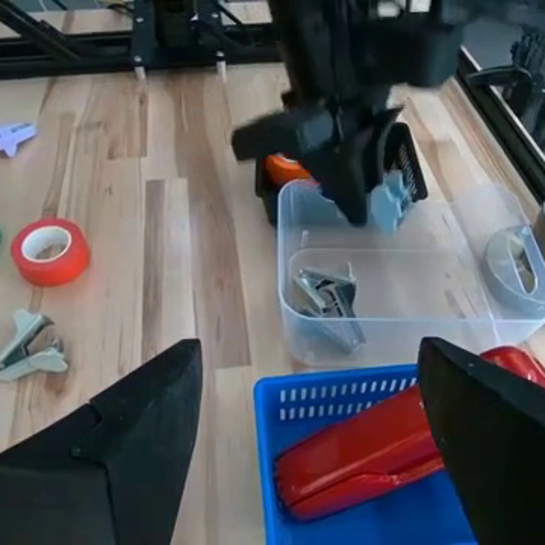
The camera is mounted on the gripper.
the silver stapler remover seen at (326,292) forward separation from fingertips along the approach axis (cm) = 28.4
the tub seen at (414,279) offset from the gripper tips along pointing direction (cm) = 32.5
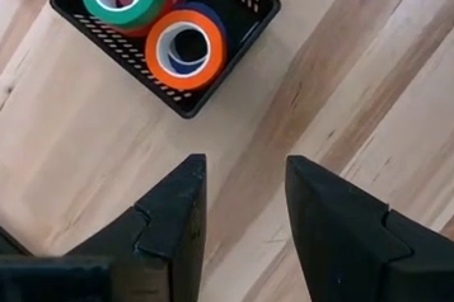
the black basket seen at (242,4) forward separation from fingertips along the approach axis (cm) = 26.3
